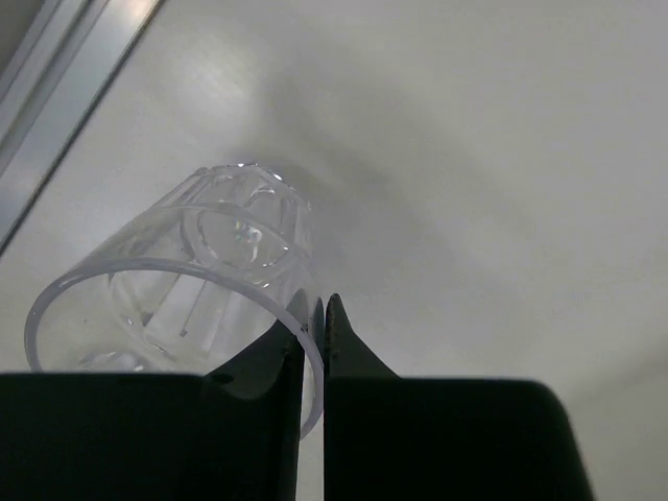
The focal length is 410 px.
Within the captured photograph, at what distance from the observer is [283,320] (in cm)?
11.3

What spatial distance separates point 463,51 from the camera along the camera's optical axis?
0.237 m

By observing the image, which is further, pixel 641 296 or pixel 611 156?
pixel 641 296

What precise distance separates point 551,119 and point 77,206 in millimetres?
297

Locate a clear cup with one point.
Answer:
(198, 261)

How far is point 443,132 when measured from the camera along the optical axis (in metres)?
0.252

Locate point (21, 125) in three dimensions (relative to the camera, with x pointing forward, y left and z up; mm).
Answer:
(230, 177, 73)

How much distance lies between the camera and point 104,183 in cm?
24.1

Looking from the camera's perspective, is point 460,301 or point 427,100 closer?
point 427,100

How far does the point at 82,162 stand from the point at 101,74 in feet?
0.166

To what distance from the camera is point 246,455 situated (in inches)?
2.01

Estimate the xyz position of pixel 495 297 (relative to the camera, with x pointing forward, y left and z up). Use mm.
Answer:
(297, -117, -32)

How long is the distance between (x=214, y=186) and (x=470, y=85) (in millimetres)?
164

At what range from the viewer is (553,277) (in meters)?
0.296

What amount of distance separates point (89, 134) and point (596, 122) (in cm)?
30.9

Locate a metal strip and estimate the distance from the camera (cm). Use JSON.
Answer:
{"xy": [63, 73], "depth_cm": 22.1}

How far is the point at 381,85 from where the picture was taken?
239 mm

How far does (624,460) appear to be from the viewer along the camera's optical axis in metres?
0.375

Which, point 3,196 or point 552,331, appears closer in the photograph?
point 3,196
